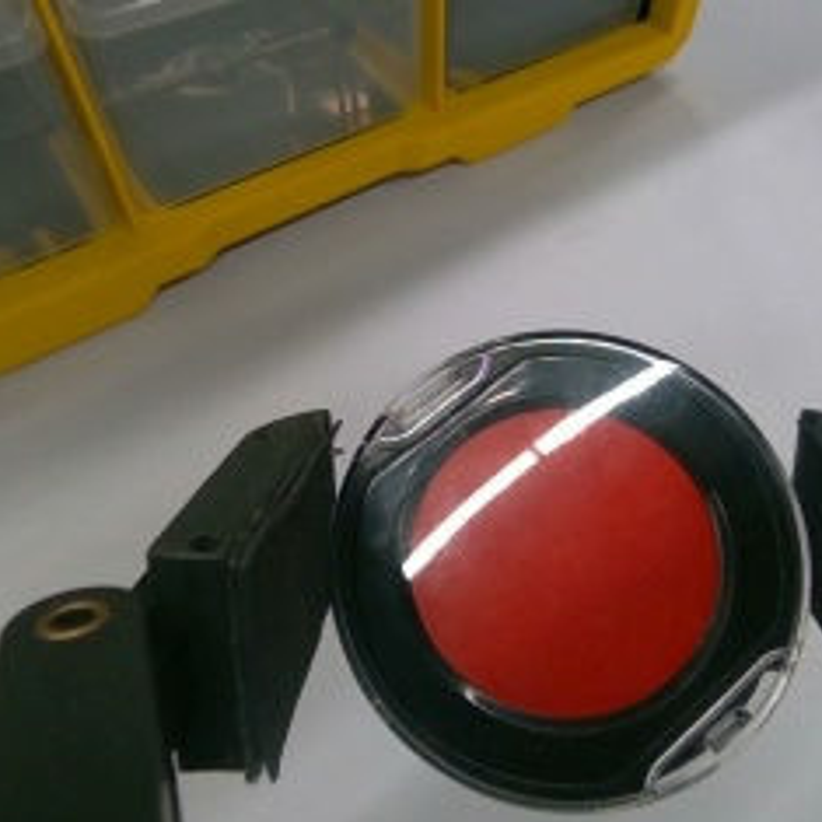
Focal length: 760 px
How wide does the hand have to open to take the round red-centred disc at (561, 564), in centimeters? Around 3 cm.
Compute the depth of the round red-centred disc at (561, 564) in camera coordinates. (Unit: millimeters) Around 84 mm.
